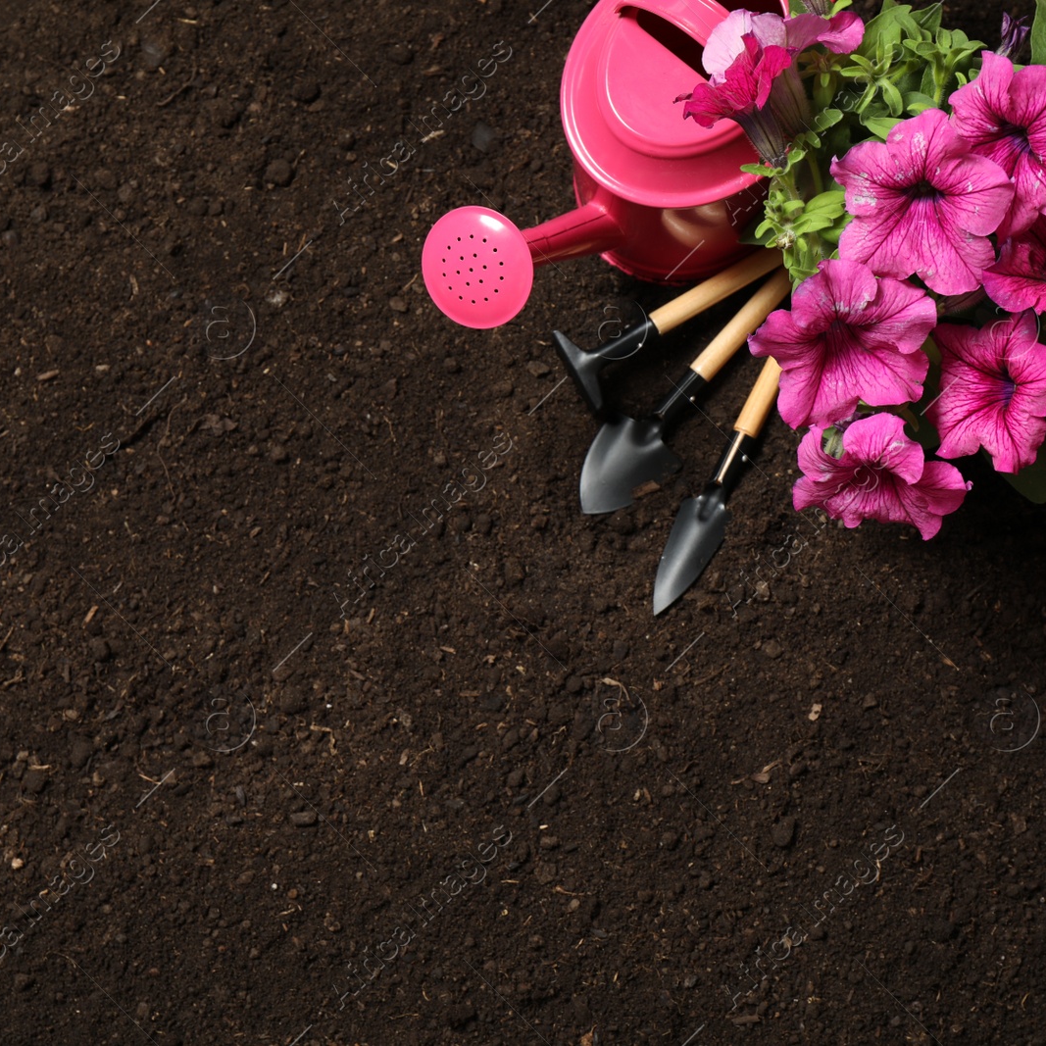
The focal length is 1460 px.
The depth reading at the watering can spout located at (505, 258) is 70.1cm.
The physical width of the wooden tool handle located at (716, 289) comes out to 1.4cm.
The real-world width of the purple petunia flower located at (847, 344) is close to 7.0cm.
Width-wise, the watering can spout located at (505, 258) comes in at 5.2cm.
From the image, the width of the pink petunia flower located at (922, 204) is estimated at 7.0cm.
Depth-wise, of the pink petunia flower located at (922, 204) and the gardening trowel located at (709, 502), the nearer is the pink petunia flower.
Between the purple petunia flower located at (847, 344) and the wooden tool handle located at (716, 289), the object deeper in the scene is the wooden tool handle.
